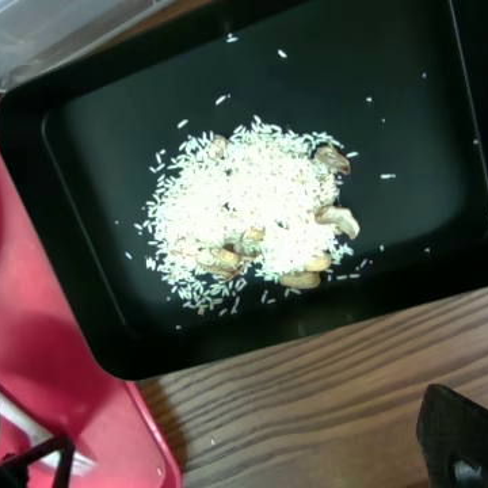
In gripper-forward terms, how far away is the black tray at column 457, row 217 from the tips? Reply in plain English. 17.7 centimeters forward.
Is the black tray at column 457, row 217 located on the left relative to the gripper in this image? (Y/N) N
